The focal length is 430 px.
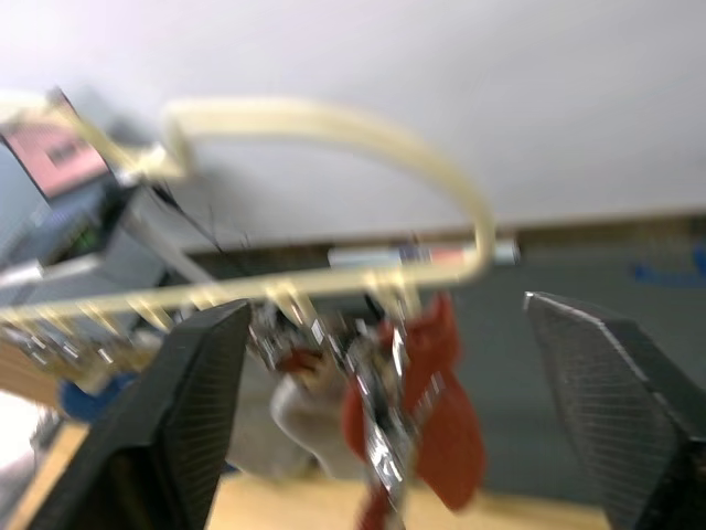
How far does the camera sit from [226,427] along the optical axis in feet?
0.280

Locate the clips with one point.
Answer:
[374, 443]

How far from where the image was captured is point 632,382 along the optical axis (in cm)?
6.8

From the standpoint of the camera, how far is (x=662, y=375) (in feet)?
0.218

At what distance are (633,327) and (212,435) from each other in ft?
0.257

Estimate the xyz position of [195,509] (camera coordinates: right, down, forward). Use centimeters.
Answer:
(-2.7, 4.2, 7.2)

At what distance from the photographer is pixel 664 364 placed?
2.70 inches

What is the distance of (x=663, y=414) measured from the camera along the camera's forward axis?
0.062 m

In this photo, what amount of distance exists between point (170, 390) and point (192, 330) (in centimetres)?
1.5

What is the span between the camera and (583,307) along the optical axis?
8.7cm

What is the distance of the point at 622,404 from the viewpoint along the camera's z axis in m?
0.070

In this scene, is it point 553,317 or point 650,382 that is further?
point 553,317

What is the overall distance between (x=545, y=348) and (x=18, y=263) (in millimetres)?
1324

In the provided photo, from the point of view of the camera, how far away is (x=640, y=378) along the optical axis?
0.219 ft

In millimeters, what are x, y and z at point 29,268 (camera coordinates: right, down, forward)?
(-786, 18, 1031)

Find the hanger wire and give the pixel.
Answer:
(331, 116)
